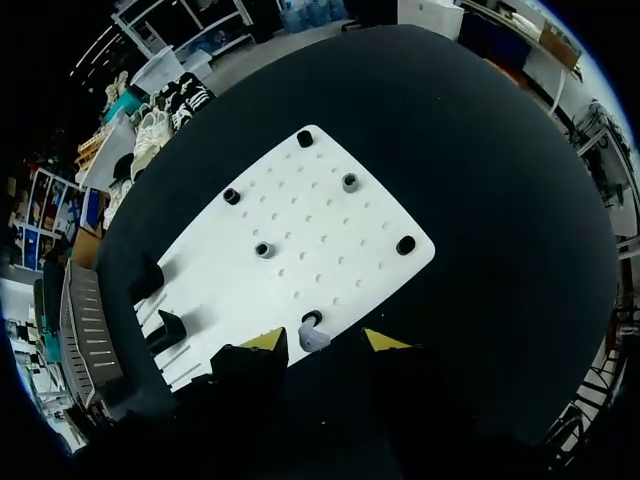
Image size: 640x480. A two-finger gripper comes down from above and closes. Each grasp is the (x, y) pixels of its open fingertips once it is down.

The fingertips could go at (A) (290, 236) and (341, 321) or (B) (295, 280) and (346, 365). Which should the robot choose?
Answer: B

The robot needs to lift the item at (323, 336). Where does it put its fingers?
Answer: [[293, 336], [344, 313]]

